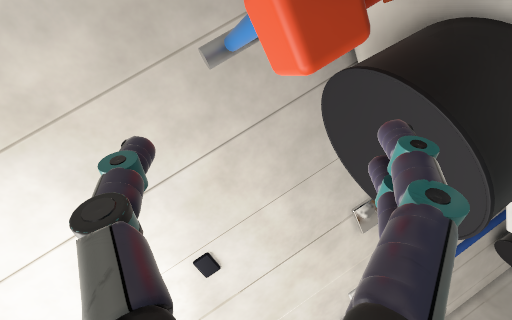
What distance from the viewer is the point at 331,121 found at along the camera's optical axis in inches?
27.41

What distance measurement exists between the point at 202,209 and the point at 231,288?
1.329 feet

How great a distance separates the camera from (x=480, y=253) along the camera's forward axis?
1.539m

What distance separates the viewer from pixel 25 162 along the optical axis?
0.651 meters

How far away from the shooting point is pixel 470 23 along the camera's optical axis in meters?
0.452

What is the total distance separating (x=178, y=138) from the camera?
75.0cm

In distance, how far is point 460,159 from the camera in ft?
1.244

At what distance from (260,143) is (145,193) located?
411 mm

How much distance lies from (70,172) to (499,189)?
0.964m

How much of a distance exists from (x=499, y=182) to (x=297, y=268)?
34.24 inches

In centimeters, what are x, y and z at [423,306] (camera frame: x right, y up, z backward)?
(3.1, -2.7, -4.5)

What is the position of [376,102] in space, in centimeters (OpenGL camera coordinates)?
(23.9, 11.4, -47.9)

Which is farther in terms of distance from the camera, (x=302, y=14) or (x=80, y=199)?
(x=80, y=199)

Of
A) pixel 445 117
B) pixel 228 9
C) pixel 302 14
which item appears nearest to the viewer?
pixel 302 14

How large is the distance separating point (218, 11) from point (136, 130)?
41.1cm

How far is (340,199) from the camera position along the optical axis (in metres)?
1.034

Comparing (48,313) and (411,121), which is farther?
(48,313)

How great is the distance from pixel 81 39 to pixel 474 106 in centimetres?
83.3

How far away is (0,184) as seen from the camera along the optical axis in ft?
2.131

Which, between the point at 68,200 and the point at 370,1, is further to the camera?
the point at 68,200

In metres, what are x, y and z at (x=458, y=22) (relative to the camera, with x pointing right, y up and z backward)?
(0.395, 0.268, -0.470)

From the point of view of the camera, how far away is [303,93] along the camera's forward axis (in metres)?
0.827

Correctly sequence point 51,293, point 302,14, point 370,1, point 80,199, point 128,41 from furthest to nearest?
point 51,293 → point 80,199 → point 128,41 → point 370,1 → point 302,14
